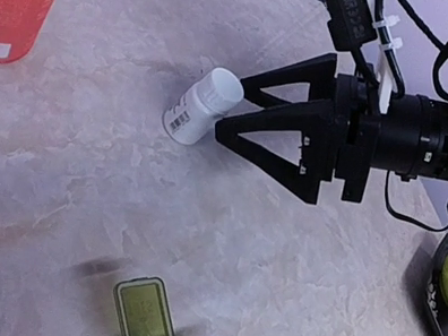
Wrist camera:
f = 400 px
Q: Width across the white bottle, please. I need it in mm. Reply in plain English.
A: That'd be about 29 mm.
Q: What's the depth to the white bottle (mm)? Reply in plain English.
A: The camera is 257 mm from the white bottle.
